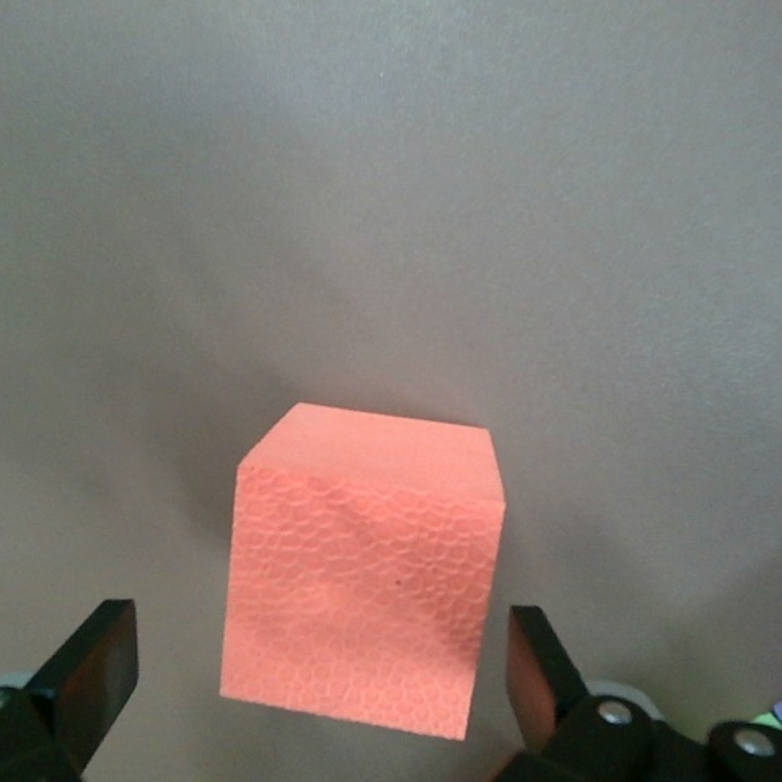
Measured from the camera, the pink block at (367, 525) is 13.2 centimetres away.
The span of the pink block at (367, 525) along its longest direction is 7.9 centimetres.
The estimated width of the pink block at (367, 525) is 5.6 centimetres.
